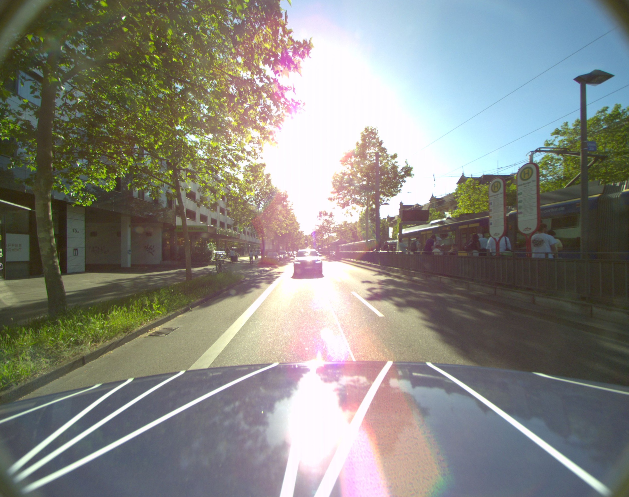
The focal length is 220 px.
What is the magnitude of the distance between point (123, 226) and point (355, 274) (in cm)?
1896

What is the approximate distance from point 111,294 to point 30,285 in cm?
500

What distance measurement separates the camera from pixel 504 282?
19.5 feet

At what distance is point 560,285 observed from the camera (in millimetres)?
4625

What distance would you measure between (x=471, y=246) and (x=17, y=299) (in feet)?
53.6

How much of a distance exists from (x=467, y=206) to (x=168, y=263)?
29.8 meters

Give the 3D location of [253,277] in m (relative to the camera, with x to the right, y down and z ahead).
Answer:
(-3.97, 1.70, 14.12)

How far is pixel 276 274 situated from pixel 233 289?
5.86 m

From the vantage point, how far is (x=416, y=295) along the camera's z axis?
777 centimetres

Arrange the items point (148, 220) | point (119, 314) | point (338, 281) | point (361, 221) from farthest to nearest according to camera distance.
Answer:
point (361, 221) > point (148, 220) > point (338, 281) > point (119, 314)

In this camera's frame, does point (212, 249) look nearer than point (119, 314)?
No

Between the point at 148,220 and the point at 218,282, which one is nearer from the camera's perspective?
the point at 218,282

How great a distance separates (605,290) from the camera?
3.94 metres

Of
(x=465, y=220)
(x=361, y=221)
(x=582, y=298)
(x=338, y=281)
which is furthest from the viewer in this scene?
(x=361, y=221)

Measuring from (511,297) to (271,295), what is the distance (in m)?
7.19

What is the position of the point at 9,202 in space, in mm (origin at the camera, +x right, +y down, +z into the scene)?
(-15103, -2372, 10901)

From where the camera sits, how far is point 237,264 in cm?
2616

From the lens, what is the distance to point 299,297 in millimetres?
7901

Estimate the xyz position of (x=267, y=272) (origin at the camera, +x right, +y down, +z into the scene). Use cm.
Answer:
(-390, 173, 1787)

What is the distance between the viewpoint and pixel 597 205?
6882mm

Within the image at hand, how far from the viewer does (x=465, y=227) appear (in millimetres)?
12446

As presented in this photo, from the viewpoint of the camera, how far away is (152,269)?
18623 mm

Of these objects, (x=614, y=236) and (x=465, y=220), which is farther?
(x=465, y=220)
